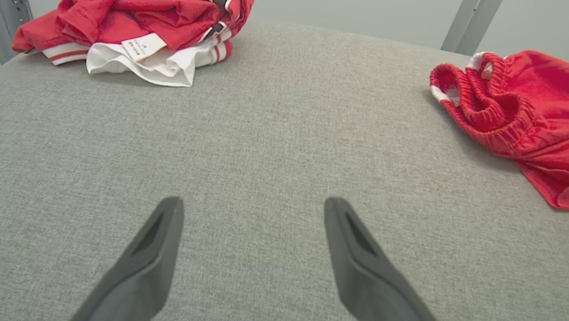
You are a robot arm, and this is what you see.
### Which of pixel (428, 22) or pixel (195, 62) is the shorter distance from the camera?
pixel (195, 62)

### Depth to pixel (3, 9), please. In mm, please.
717

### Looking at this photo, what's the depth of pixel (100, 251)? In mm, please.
187

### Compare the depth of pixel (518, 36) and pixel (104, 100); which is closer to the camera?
pixel (104, 100)

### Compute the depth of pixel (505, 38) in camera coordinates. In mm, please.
815

